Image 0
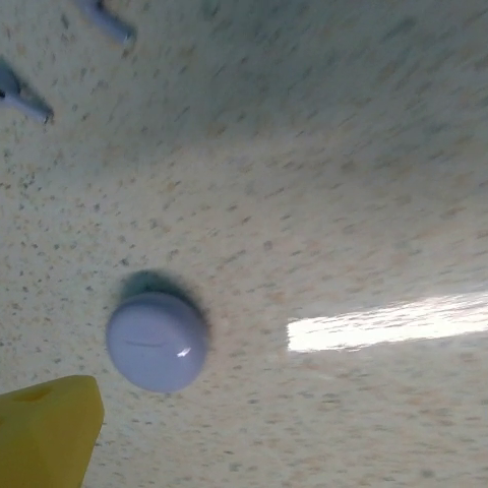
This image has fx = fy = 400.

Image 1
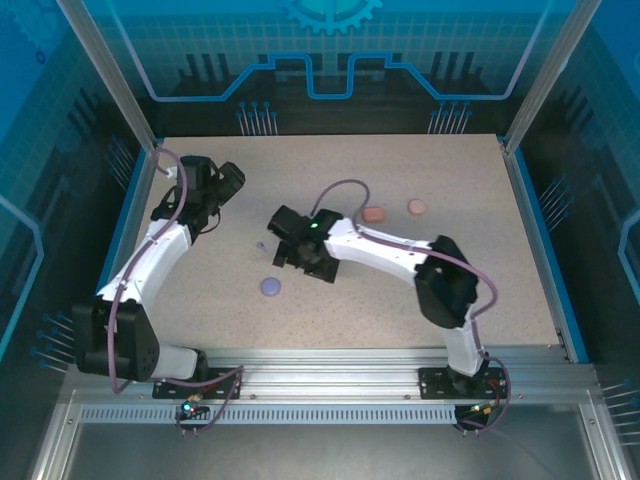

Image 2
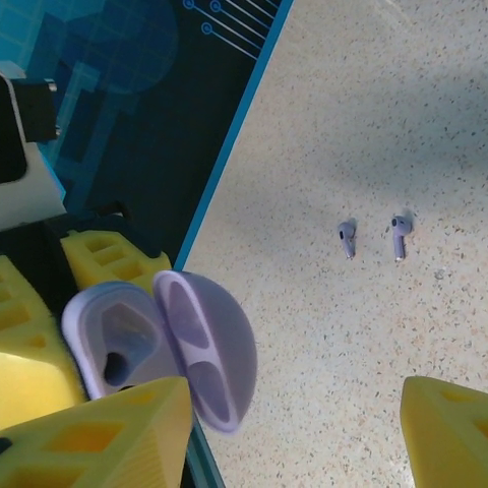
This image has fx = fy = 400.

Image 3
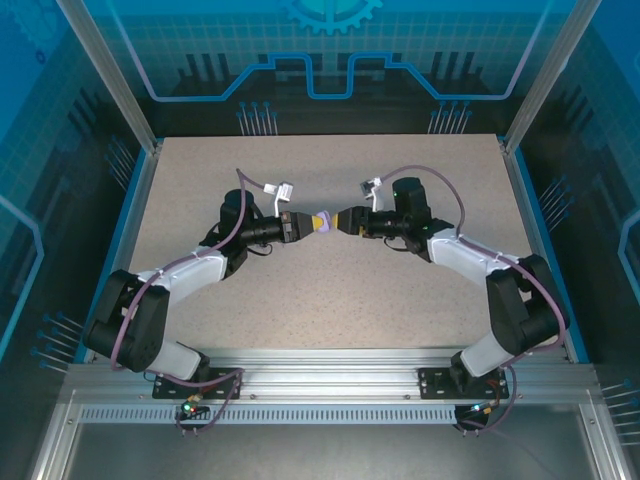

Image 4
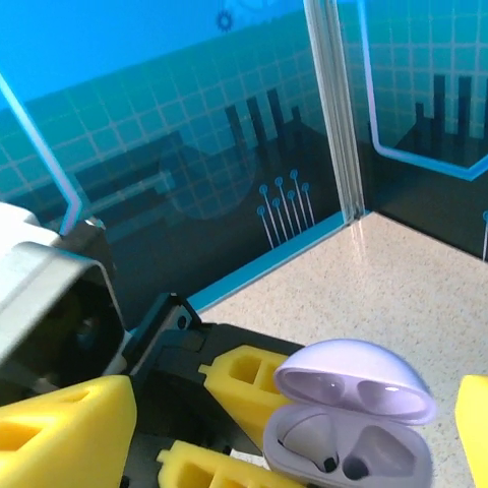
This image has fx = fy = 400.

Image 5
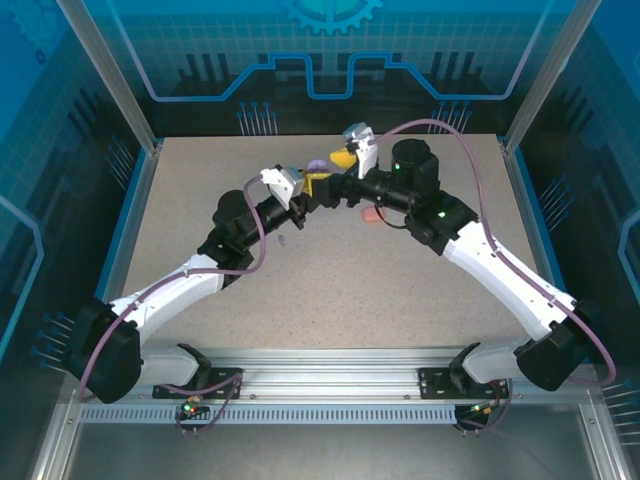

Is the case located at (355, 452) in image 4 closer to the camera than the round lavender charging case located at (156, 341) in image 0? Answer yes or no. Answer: Yes.
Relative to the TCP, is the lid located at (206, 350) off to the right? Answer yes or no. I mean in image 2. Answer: No.
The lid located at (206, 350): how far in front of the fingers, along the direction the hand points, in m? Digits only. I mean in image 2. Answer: 0.010
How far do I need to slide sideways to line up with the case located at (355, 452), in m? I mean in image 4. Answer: 0.017 right
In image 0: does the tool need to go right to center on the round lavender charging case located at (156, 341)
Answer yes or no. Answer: No.
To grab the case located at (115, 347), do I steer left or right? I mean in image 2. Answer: left
